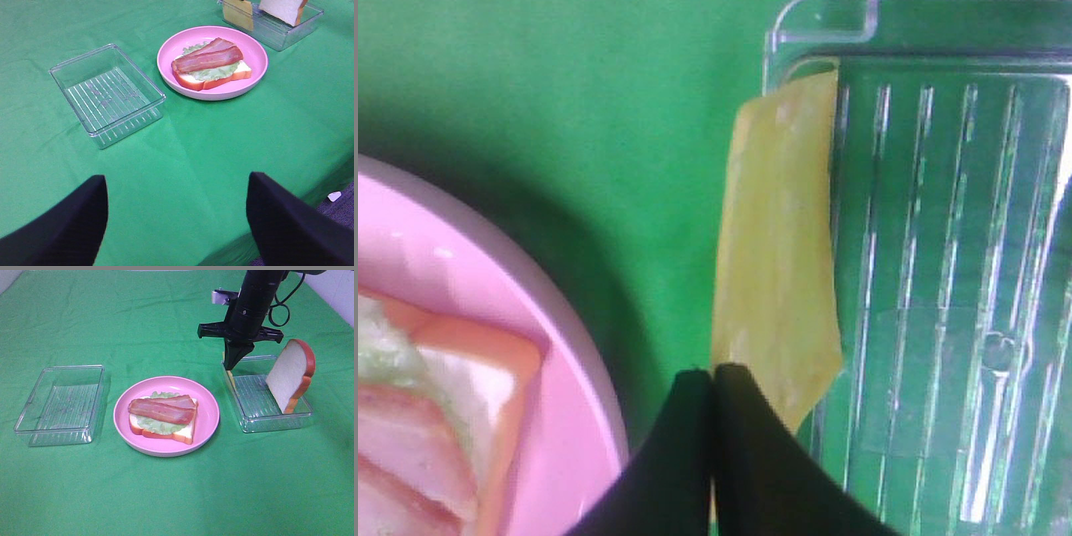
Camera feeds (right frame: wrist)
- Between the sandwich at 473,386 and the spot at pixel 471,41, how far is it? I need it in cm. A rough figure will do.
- I get 10cm.
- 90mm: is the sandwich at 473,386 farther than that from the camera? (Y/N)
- Y.
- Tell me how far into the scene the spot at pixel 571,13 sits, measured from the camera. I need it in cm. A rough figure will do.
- It's roughly 19cm from the lens.
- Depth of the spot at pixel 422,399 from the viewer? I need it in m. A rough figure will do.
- Estimated at 0.19m.
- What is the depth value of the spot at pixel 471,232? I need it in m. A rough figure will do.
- Somewhere near 0.18m.
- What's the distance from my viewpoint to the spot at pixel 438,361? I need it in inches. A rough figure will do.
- It's about 8in away.
